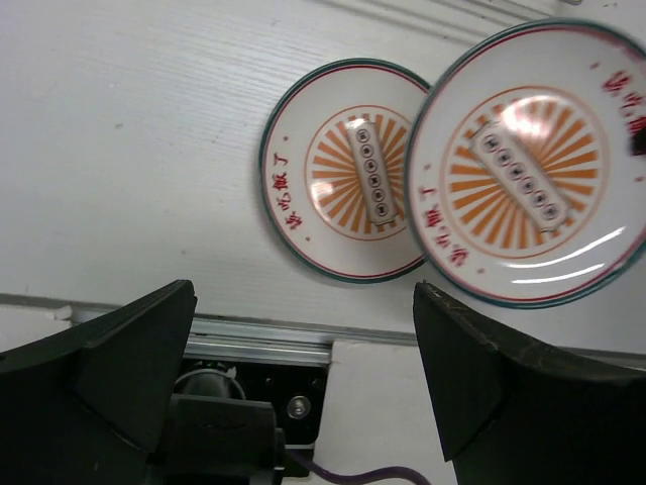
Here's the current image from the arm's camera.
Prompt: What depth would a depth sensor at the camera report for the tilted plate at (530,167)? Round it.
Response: 26 cm

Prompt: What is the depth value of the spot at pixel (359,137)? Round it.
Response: 32 cm

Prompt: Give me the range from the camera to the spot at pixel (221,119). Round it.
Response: 31 cm

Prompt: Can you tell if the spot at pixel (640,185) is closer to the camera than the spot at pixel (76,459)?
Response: no

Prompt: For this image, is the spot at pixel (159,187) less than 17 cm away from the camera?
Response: no

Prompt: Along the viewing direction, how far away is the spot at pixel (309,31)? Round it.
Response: 31 cm

